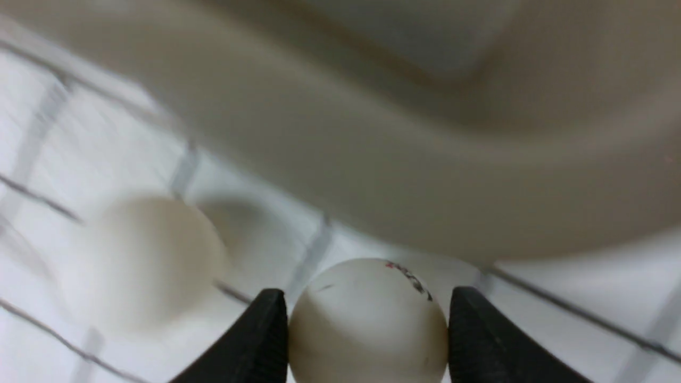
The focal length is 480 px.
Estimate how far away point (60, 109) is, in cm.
15.2
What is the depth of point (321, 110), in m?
0.14
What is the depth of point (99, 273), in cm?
11.6
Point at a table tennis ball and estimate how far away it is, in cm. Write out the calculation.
Location: (367, 326)
Edges: (290, 321), (445, 321)
Apparent size = 445 - 290 = 155 px
Real size ≈ 3.6 cm
Depth = focal length · real size / apparent size = 480 · 3.6 / 155 = 11.1 cm
